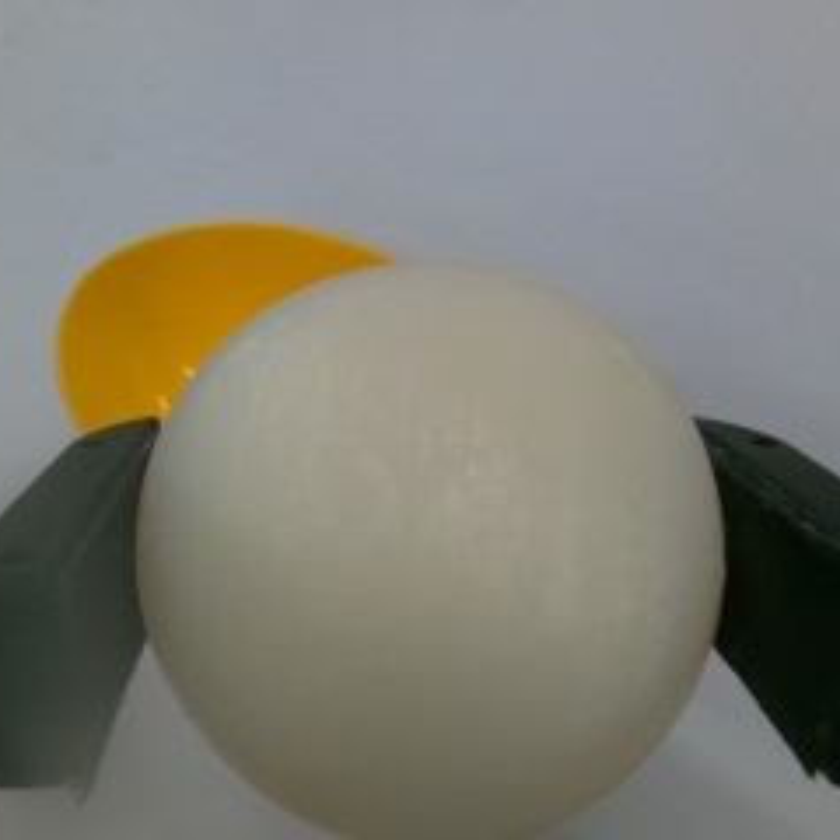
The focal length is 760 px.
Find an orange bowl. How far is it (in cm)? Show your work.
Location: (173, 330)
Opposite edges: (60, 386), (295, 227)
Apparent size = sqrt((295 - 60)^2 + (386 - 227)^2) = 284 px
Real size: about 6.4 cm
Depth = focal length * real size / apparent size = 760 * 6.4 / 284 = 17.1 cm
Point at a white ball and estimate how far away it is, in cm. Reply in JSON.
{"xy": [428, 561], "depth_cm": 6.9}
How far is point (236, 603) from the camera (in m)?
0.073
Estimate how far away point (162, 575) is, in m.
0.078
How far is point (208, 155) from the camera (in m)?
0.272
